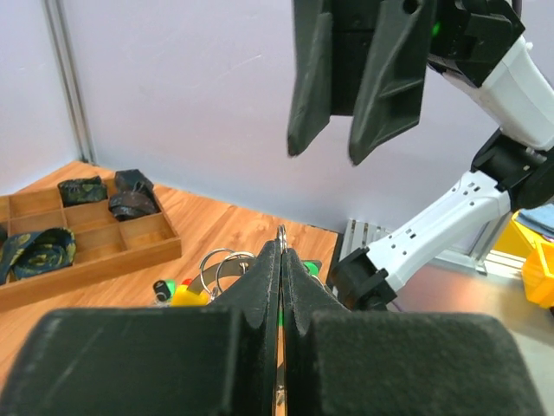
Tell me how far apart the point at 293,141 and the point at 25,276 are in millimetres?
547

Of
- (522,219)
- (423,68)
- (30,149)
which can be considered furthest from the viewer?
(522,219)

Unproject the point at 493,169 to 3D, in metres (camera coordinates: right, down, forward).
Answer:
(0.277, -0.055, 0.439)

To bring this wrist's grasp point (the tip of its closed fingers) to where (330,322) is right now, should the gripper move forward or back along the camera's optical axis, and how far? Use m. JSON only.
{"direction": "back", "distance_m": 0.115}

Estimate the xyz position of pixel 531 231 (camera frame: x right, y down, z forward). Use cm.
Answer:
(80.3, 6.7, 107.8)

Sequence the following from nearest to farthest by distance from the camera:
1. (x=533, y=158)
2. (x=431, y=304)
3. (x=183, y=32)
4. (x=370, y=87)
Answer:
(x=370, y=87) < (x=533, y=158) < (x=431, y=304) < (x=183, y=32)

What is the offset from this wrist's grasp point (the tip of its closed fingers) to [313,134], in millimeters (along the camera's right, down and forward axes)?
(18, -60, 34)

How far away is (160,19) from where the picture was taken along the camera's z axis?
687mm

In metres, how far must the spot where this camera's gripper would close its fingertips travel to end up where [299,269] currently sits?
0.039

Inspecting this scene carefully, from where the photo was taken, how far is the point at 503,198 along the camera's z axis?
42.2cm

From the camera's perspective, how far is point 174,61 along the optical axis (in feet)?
2.384

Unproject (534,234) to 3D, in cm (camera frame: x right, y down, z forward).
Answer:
(80.4, 7.4, 106.5)

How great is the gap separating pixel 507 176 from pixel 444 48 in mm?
240

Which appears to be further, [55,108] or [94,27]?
[55,108]

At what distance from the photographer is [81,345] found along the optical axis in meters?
0.032

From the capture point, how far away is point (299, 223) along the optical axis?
86.5 centimetres

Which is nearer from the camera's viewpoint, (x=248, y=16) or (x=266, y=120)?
(x=248, y=16)

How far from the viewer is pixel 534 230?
108.1 cm

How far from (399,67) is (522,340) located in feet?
2.053

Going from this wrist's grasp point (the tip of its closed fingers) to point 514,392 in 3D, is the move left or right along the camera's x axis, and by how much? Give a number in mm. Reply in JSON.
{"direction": "right", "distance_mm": 22}

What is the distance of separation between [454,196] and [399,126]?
315mm

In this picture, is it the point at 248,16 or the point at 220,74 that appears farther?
the point at 220,74

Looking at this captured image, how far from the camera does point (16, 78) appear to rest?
69.6 centimetres

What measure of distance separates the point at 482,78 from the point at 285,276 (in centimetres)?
29.6

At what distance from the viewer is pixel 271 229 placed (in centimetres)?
75.5

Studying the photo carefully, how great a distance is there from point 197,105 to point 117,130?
9.94 inches

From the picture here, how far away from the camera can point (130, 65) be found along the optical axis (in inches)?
29.87
